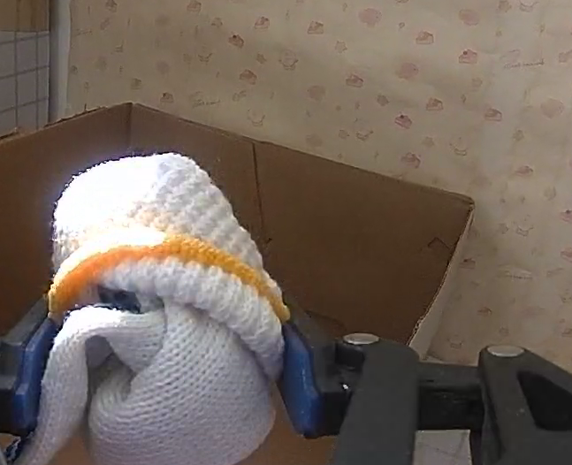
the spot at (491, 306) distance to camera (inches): 15
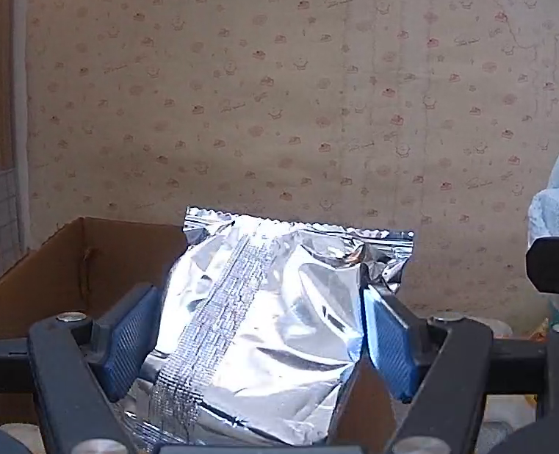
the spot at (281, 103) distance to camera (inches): 17
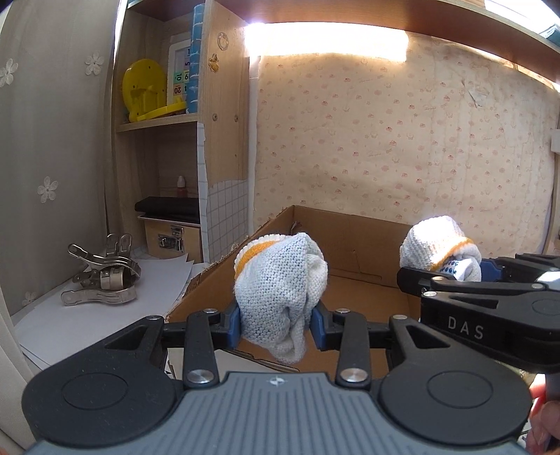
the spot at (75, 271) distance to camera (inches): 14
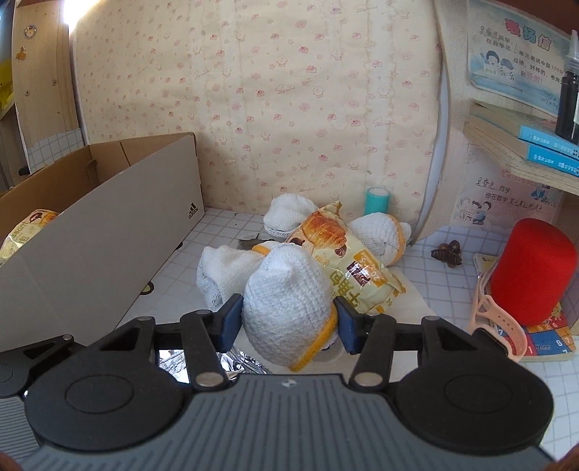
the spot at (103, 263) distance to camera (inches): 8
